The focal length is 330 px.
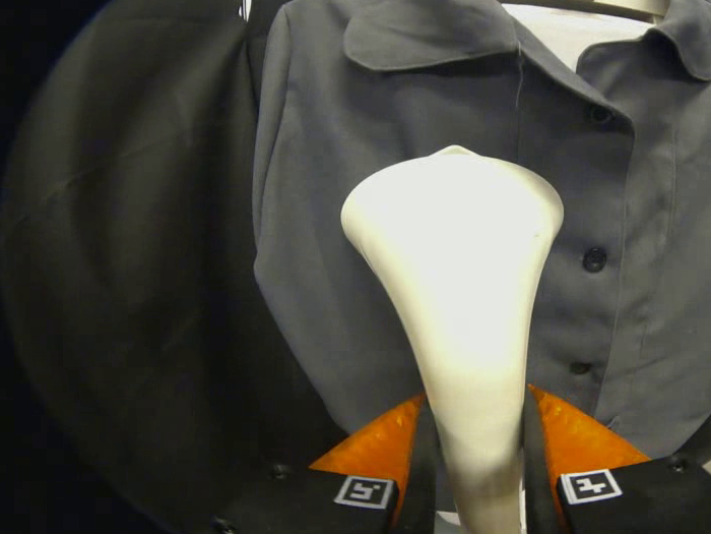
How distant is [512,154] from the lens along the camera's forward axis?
6.31 inches

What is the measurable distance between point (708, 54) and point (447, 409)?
30.0 centimetres

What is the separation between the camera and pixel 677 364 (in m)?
0.177

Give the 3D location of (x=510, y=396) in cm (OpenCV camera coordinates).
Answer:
(5.5, 5.8, 10.8)

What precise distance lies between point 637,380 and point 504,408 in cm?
20.7

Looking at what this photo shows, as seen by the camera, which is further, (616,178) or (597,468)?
(616,178)

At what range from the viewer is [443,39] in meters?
0.141

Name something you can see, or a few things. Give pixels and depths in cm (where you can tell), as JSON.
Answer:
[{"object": "white garment steamer", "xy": [459, 255]}, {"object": "grey buttoned shirt", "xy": [683, 215], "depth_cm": 13.5}]

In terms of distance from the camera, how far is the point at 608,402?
0.679ft

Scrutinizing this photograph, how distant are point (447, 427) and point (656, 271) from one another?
0.185 m

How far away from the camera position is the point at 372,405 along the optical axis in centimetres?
25.2

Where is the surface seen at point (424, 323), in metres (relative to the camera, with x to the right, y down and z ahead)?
(0.025, 0.024, 0.121)

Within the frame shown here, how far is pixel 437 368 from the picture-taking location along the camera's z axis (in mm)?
117

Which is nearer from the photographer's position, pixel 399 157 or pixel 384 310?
pixel 399 157

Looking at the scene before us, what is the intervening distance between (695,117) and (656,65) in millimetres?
51

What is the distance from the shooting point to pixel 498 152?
16.2 centimetres

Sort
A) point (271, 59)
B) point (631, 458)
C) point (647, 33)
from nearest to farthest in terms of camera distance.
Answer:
1. point (631, 458)
2. point (647, 33)
3. point (271, 59)

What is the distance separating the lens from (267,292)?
0.228 meters
